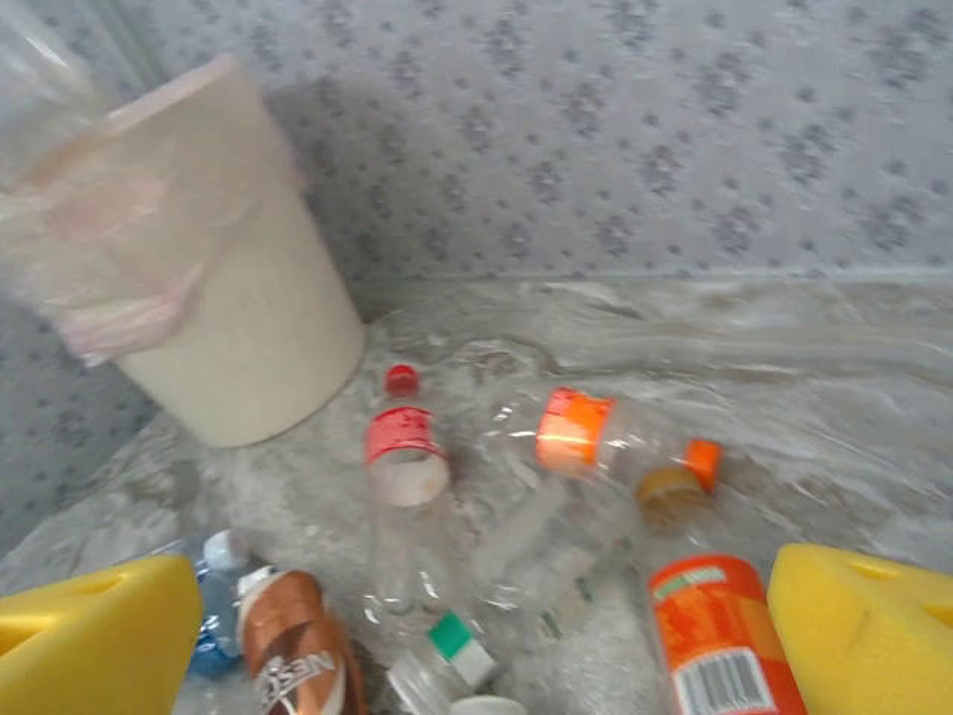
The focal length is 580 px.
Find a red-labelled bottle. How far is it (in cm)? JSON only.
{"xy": [405, 447], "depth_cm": 41.6}
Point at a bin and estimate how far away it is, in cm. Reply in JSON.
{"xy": [224, 326], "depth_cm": 47.9}
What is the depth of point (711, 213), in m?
0.520
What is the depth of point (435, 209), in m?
0.678
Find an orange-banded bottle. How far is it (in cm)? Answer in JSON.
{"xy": [574, 428], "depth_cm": 38.4}
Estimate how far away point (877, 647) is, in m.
0.070
